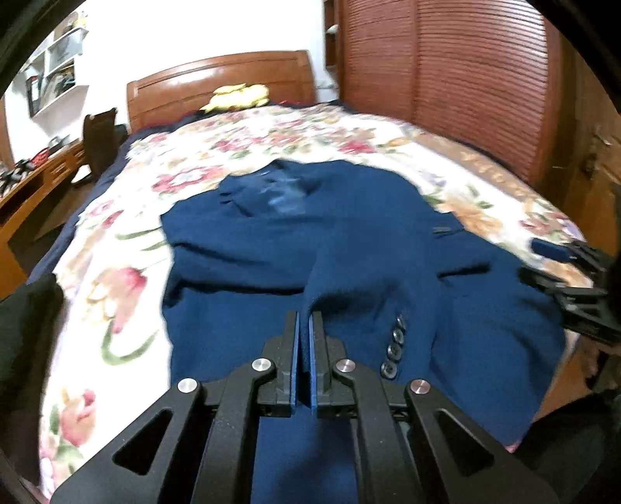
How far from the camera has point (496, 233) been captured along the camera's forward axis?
1.118 feet

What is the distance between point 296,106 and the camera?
137.7 centimetres

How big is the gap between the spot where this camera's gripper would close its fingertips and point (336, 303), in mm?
25

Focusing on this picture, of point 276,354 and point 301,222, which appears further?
point 301,222

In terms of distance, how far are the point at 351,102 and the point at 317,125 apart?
0.635 metres

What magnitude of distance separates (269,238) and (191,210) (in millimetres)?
194

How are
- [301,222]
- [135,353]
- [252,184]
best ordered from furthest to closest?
1. [252,184]
2. [301,222]
3. [135,353]

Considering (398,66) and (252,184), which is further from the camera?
(398,66)

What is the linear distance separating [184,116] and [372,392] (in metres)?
1.665

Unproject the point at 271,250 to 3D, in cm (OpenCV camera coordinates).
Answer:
(-4.1, -1.1, 28.7)

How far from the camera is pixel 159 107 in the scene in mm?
1172

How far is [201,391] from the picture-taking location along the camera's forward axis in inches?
2.54

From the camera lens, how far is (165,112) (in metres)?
1.207

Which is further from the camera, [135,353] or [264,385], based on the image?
[135,353]

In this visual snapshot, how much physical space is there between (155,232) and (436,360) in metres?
0.461

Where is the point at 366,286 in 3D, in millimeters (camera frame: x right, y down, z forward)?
(41, 18, 156)

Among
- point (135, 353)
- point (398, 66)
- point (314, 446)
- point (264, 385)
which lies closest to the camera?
point (264, 385)

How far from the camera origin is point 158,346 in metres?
0.215

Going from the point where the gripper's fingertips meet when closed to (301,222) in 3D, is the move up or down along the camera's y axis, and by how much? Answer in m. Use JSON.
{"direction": "up", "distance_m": 0.090}

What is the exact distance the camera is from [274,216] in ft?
1.202

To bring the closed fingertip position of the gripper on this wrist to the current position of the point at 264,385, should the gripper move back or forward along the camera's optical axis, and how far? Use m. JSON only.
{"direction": "back", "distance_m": 0.060}

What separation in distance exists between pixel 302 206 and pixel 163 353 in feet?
1.020

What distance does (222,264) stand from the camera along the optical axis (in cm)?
27.1

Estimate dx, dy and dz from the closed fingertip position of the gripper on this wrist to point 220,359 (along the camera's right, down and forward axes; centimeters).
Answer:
(-7.9, 5.8, 7.1)

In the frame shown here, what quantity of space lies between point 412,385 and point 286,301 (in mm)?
198

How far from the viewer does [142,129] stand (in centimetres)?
112.3

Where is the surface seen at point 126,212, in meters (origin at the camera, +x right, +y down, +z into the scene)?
(-0.424, -0.114, 0.447)
